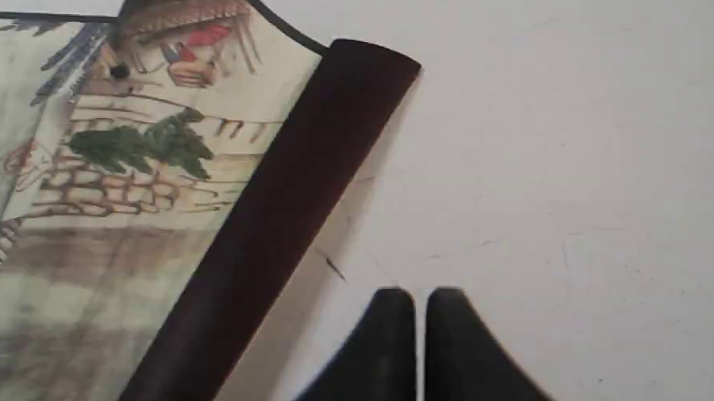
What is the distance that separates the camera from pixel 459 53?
22.4 centimetres

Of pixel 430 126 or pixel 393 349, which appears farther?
pixel 430 126

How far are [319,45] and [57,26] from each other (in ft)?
0.312

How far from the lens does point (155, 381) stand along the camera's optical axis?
0.179 meters

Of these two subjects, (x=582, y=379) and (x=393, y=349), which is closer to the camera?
(x=393, y=349)

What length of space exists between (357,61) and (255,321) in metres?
0.086

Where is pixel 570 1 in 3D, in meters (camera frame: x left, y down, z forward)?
(-0.069, -0.064, 0.228)

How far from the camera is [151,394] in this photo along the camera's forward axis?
17.7cm

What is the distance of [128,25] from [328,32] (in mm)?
71

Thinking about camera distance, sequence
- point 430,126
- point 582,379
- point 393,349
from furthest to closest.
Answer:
point 430,126 > point 582,379 > point 393,349

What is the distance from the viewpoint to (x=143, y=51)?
0.246 m

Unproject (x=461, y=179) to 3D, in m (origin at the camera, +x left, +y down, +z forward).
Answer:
(-0.029, -0.006, 0.199)

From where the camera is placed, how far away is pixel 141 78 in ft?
0.787

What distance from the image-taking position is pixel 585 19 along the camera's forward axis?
22.2cm

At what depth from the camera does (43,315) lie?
0.652ft

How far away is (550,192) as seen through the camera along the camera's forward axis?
0.192m

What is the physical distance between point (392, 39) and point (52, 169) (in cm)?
11.0
